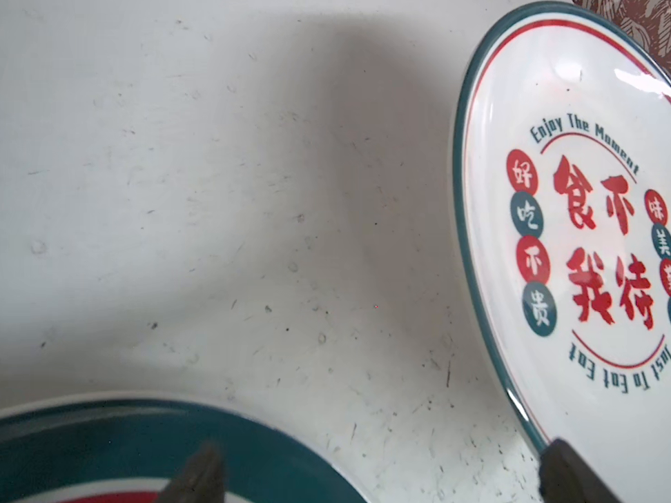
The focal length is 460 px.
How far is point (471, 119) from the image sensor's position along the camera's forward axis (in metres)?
0.142

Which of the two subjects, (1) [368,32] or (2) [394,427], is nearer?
(2) [394,427]

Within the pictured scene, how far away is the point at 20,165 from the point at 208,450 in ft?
0.367

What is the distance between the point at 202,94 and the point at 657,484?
0.219 meters

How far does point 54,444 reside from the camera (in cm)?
11.9

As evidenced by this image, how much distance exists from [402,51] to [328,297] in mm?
175

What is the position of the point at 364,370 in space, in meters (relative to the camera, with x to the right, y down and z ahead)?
(0.013, 0.044, 0.194)

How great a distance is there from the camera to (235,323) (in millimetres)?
173

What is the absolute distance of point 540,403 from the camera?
0.136 meters

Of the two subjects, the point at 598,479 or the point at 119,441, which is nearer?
the point at 598,479

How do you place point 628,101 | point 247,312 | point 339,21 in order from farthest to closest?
point 339,21 > point 628,101 > point 247,312

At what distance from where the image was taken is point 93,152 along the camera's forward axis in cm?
16.7

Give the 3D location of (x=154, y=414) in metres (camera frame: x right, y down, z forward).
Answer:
(-0.045, 0.038, 0.130)

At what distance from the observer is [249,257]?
184 millimetres

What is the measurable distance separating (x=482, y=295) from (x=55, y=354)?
12.0 cm

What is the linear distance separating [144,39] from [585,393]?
0.208 meters

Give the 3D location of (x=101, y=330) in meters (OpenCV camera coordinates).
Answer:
(-0.069, 0.021, 0.151)

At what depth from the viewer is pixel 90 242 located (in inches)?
6.19

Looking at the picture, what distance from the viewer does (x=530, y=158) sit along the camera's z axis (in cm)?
17.2

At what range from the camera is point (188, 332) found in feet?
0.537

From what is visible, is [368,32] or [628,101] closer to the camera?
[628,101]

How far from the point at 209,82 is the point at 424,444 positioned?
169mm

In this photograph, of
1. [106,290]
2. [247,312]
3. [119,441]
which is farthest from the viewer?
[247,312]
